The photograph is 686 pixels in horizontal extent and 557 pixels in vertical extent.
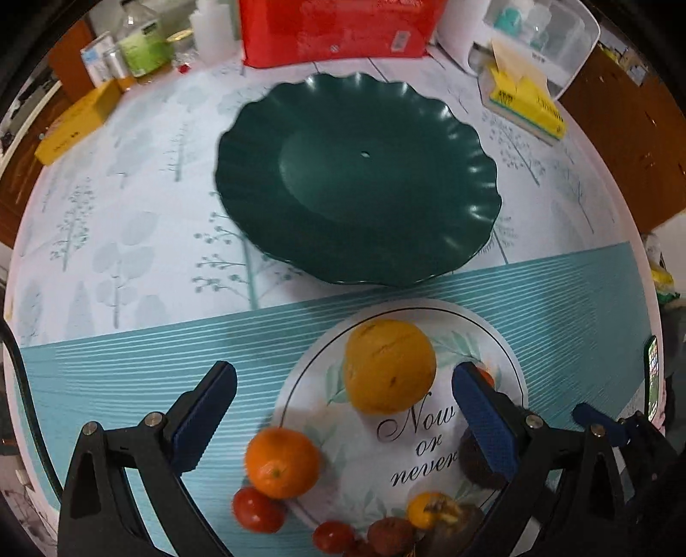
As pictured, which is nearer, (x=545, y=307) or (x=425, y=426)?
(x=425, y=426)

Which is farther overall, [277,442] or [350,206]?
[350,206]

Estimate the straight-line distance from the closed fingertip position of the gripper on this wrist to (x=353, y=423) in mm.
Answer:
60

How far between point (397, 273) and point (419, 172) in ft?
0.352

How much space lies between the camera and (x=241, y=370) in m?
0.161

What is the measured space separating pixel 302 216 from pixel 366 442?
6.45 inches

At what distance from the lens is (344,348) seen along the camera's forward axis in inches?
6.71

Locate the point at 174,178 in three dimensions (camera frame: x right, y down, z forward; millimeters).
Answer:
(-158, -106, 196)

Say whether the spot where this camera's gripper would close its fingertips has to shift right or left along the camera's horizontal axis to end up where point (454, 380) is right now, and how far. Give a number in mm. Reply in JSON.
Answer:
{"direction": "right", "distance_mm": 52}

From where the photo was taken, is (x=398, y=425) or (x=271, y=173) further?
(x=271, y=173)

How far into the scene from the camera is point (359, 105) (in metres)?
0.223

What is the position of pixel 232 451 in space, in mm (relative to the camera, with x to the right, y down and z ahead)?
(-75, 110, 144)

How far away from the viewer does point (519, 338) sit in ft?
0.598

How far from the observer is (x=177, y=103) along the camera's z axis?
0.229 meters

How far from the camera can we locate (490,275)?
194mm

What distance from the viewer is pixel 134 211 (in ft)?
0.605

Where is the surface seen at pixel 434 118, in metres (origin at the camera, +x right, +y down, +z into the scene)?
(0.095, -0.176, 0.215)

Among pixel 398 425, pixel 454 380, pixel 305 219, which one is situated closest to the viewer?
pixel 454 380

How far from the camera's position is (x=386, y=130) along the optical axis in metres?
0.217

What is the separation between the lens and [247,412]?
6.04 inches

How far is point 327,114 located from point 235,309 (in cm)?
20.1

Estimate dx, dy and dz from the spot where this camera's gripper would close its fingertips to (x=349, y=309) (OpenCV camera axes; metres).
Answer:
(0.006, -0.022, 0.047)

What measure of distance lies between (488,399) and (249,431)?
0.145 m

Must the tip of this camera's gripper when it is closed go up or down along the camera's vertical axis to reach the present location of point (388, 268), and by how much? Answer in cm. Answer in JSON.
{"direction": "up", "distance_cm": 4.9}

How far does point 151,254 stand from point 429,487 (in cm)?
28.3

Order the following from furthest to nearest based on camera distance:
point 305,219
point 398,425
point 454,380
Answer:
point 305,219, point 398,425, point 454,380

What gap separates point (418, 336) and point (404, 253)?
67mm
